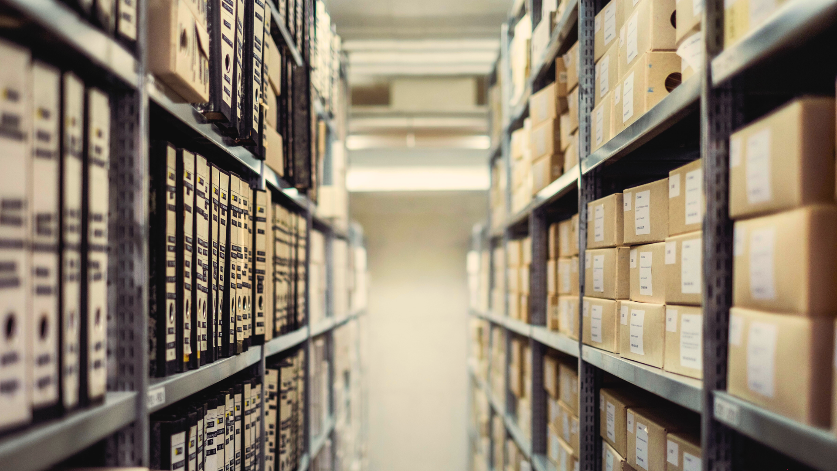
Sanity check: how long is the white label on box @ (761, 358) really?
approximately 7.9 cm

Compute the real length of the binder @ (43, 237).
approximately 32.8 cm

